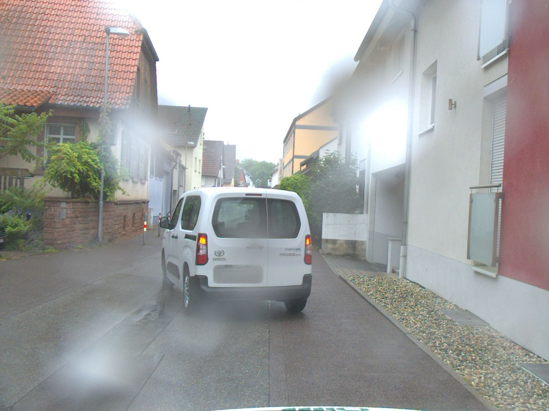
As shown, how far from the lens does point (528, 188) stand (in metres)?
6.57

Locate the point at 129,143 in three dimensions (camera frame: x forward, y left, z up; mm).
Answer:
(21155, 5488, 2248)

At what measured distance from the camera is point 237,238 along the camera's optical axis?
743 cm

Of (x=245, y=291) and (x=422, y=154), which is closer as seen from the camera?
(x=245, y=291)

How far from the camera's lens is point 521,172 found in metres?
6.81

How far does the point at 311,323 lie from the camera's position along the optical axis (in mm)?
7566

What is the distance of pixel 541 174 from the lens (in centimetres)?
624

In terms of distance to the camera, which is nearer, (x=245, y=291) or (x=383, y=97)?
(x=245, y=291)

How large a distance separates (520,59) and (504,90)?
81 cm

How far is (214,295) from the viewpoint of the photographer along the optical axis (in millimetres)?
7208

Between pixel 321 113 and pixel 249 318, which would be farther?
pixel 321 113

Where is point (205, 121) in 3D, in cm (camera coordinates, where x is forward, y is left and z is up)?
(5703, 710, 820)

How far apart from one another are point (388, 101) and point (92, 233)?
9.62 metres

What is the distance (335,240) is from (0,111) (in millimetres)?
10669

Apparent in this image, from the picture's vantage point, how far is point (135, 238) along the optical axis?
2190 cm

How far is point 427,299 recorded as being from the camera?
31.3ft

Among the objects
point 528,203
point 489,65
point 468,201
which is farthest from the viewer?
point 468,201

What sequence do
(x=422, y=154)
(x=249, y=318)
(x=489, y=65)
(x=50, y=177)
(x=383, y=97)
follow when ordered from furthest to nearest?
(x=383, y=97)
(x=50, y=177)
(x=422, y=154)
(x=489, y=65)
(x=249, y=318)

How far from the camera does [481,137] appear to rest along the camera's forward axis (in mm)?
8218

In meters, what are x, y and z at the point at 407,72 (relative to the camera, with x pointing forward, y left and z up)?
(13.63, -3.31, 3.16)

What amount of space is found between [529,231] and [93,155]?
1315 centimetres

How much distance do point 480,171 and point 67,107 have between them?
13.9 meters

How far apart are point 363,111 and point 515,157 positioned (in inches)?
580
